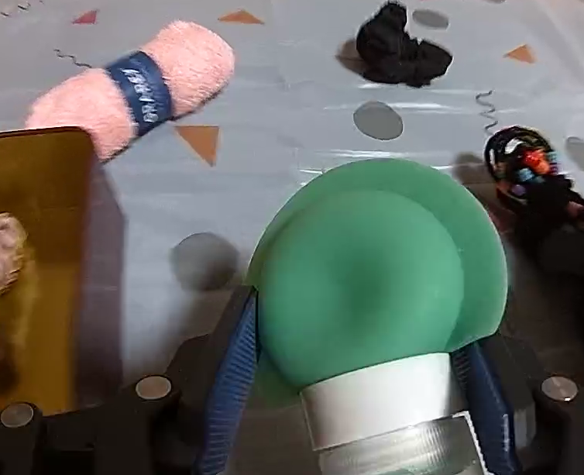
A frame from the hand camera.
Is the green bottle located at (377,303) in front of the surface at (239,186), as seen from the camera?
Yes

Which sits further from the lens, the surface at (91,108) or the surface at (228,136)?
The surface at (228,136)

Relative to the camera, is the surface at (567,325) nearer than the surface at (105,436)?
No

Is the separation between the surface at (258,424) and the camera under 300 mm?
Yes

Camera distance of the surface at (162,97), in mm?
238 mm

